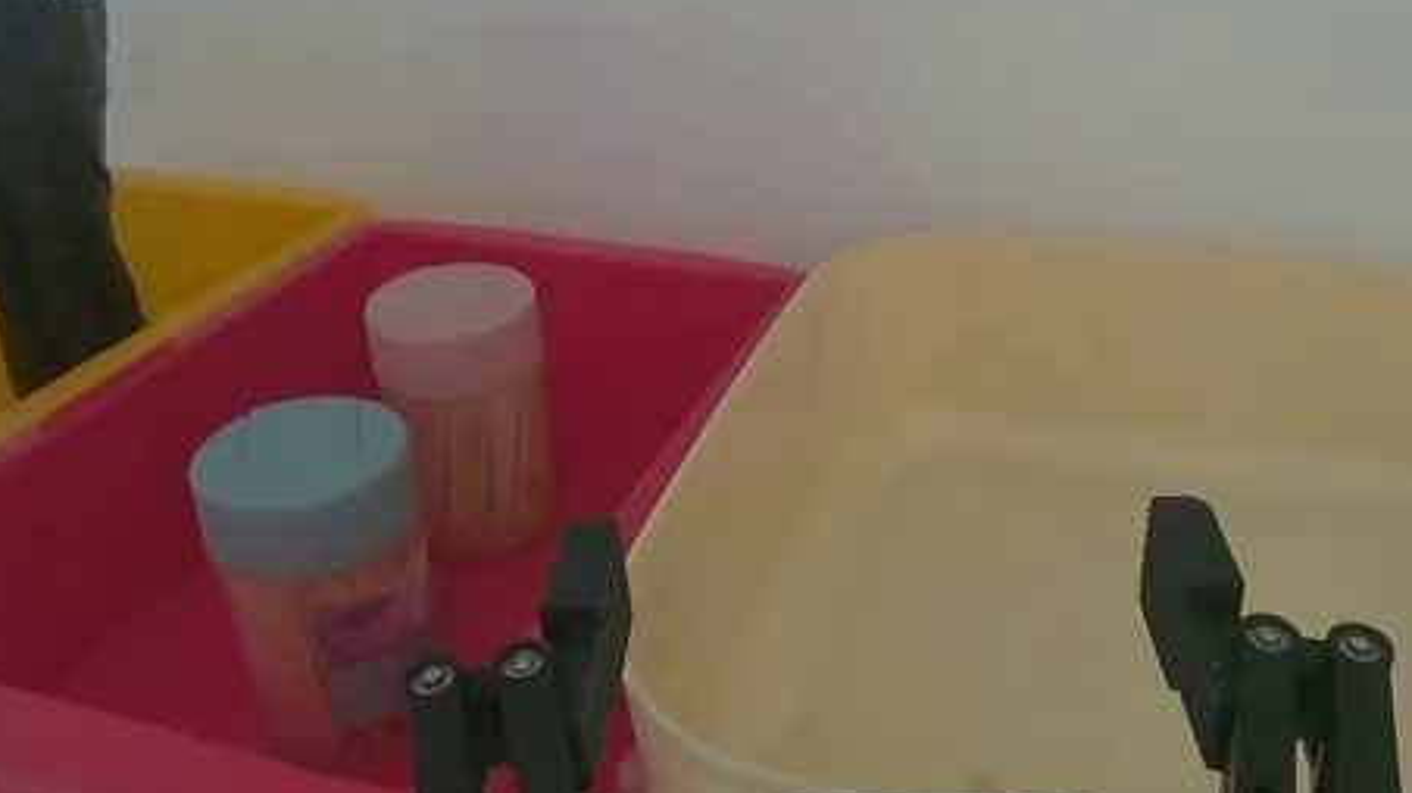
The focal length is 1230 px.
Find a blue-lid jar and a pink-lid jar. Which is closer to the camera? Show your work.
Blue-lid jar: pixel (310, 563), depth ≈ 28.0 cm
Pink-lid jar: pixel (451, 401), depth ≈ 35.2 cm
Depths: 28.0 < 35.2
Closer to the camera: blue-lid jar
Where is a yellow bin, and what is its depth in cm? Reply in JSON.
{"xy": [223, 226], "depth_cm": 47.2}
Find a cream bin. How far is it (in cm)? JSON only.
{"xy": [1238, 279], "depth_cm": 38.4}
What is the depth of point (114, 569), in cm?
34.5
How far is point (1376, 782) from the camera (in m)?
0.134
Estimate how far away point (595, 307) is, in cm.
42.6
